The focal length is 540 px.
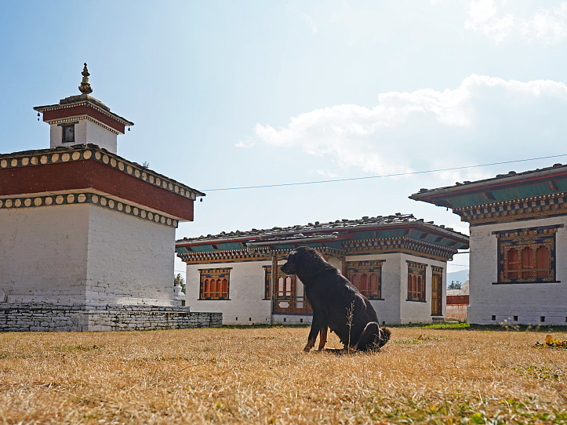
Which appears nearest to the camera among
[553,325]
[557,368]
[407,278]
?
[557,368]

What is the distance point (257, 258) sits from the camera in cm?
2876

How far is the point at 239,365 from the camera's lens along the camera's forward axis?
5.91 m

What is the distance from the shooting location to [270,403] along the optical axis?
377 cm

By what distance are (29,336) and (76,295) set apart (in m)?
3.88

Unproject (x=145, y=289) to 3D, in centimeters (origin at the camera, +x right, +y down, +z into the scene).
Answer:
(-460, 258, 1800)

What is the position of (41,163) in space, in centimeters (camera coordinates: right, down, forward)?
(-716, -145, 1590)

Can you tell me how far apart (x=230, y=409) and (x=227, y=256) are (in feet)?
87.2

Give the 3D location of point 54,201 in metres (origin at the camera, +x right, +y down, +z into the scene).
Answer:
(-6.80, -0.34, 15.99)

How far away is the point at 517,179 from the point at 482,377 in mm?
13580

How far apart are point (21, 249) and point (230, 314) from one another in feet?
48.5

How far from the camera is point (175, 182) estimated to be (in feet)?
62.8

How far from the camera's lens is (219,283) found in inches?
1198

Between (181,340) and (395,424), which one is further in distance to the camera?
(181,340)

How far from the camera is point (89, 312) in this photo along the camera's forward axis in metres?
14.5

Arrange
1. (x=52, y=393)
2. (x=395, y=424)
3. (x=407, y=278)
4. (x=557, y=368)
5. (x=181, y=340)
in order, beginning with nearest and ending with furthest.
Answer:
(x=395, y=424) < (x=52, y=393) < (x=557, y=368) < (x=181, y=340) < (x=407, y=278)

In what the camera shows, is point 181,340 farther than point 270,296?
No

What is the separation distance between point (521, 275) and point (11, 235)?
16271 mm

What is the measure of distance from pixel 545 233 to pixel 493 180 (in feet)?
7.75

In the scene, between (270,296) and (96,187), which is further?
(270,296)

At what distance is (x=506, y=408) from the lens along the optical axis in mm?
3566

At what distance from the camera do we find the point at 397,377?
4.78 m

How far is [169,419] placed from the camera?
328 centimetres
